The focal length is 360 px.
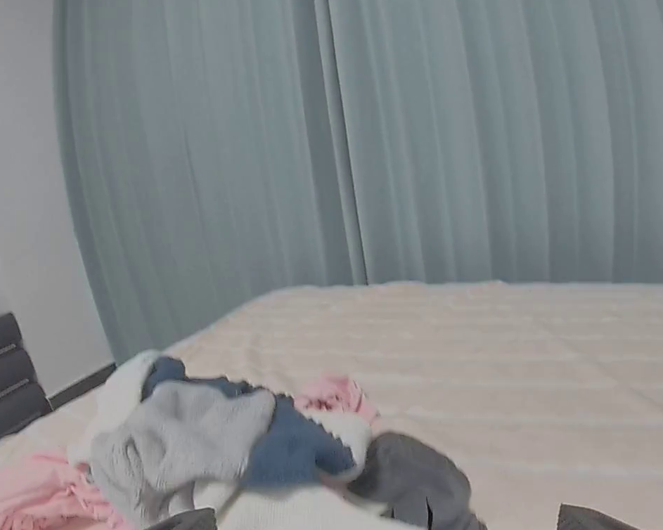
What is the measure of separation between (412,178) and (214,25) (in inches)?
38.70

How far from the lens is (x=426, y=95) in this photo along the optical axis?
3.446 ft

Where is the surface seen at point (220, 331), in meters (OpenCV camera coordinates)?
(-0.269, 0.153, 0.856)

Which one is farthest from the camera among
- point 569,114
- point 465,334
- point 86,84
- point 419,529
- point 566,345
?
point 86,84

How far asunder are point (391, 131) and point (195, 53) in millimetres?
879

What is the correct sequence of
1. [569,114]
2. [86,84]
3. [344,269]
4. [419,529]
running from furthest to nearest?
[86,84]
[344,269]
[569,114]
[419,529]

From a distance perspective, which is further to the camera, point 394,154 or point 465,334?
point 394,154

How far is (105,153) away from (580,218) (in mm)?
2015

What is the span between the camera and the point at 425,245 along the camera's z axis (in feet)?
3.74

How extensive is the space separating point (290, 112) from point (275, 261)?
53.2cm

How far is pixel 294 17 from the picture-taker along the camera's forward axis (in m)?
1.16

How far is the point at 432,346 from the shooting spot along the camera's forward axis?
55.0 cm

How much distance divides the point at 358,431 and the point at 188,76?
154.6 cm

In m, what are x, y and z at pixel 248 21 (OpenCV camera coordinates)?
(-0.319, -0.895, 1.238)

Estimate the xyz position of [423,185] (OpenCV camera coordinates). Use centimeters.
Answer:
(27.9, -25.2, 110.7)

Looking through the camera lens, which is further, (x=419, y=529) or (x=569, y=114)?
(x=569, y=114)

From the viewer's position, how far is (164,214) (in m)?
1.59

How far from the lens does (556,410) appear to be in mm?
319

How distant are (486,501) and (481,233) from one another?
0.94m

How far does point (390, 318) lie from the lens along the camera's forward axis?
28.41 inches

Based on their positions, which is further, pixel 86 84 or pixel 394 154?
pixel 86 84

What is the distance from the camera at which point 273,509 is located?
171 mm

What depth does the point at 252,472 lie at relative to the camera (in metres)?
0.18
